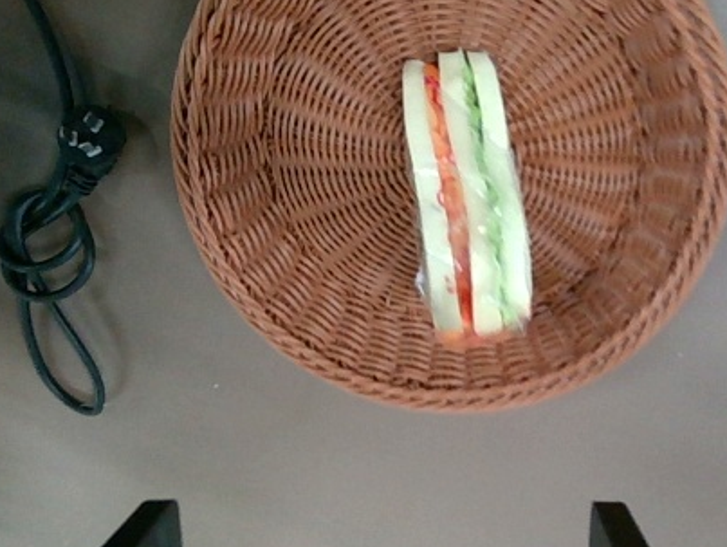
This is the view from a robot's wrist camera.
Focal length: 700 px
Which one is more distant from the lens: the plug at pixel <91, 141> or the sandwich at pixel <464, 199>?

The plug is further away.

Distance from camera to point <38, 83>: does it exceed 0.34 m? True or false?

true

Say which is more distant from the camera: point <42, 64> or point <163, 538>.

That would be point <42, 64>.

